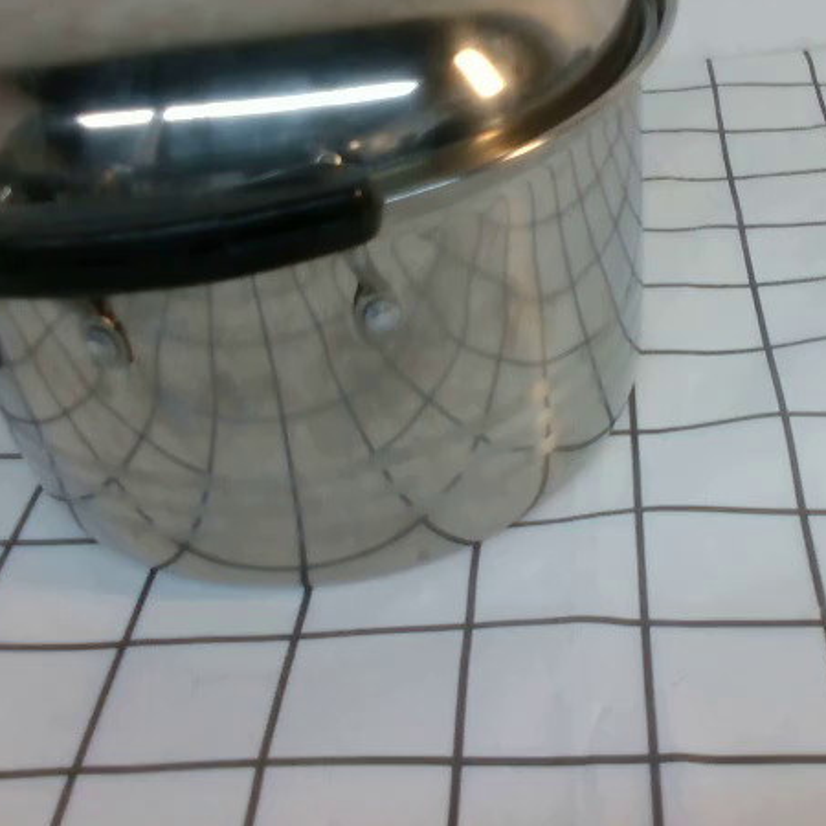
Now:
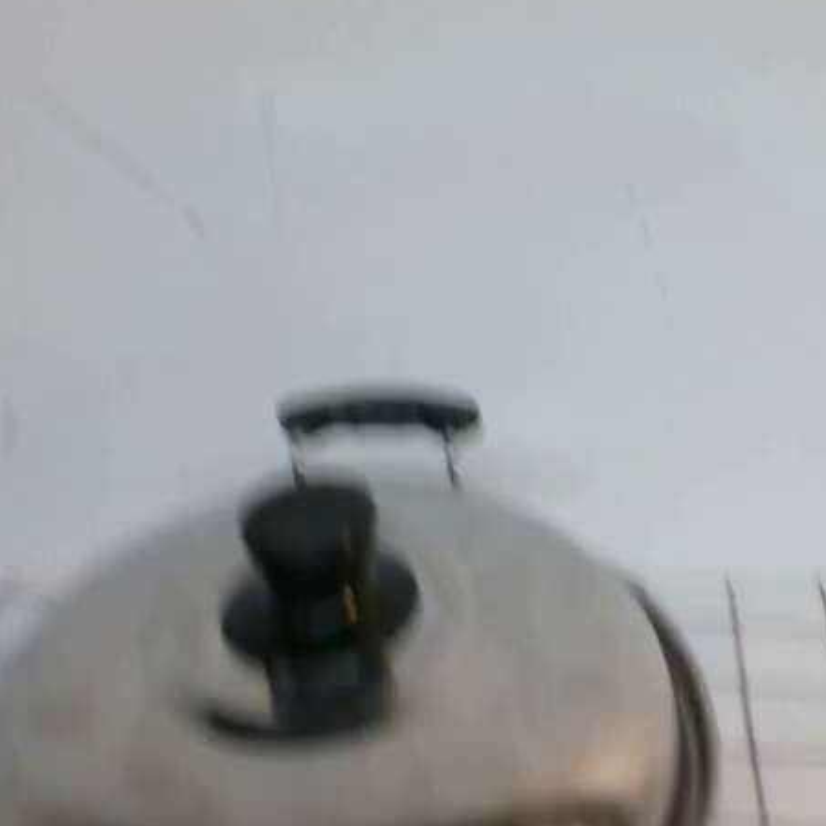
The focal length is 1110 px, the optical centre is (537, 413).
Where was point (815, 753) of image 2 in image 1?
[804, 184]
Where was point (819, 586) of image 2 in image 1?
[805, 53]
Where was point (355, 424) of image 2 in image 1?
out of view
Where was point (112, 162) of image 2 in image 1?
out of view
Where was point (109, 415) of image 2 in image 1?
out of view
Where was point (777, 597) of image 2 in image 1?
[763, 68]
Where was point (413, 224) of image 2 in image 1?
out of view
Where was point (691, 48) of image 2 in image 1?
out of view
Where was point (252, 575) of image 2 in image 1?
out of view
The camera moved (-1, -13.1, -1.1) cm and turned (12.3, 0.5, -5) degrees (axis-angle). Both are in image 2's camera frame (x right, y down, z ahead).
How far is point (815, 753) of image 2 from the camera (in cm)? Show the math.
Same point in image 1: (804, 184)
Lens distortion: small
With the camera's turn undone = (804, 184) rotated by (-12.3, -0.5, 5) degrees = (797, 448)
Disparity in y = 448 - 753 = -305 px
Pixels from centre = 448 - 413 = 35 px
Depth = (focal length × move down - pixels from centre × move ahead) / disparity = (1110 × (-13.1) - 35 × (-1.1)) / (-305) = (-14541 - (-38.5)) / (-305) = -14502.5 / (-305) = 47.5 cm
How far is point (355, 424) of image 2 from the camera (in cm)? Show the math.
Same point in image 1: out of view, so can't triangulate
Depth by eye ≈ 44.7 cm
